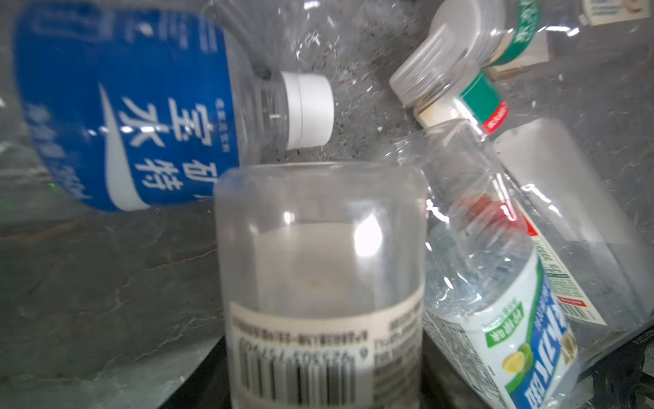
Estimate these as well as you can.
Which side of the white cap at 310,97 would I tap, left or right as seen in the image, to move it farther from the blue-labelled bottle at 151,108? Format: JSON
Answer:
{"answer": "left"}
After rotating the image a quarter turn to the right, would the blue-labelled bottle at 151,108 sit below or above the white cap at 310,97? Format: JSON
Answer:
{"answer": "above"}
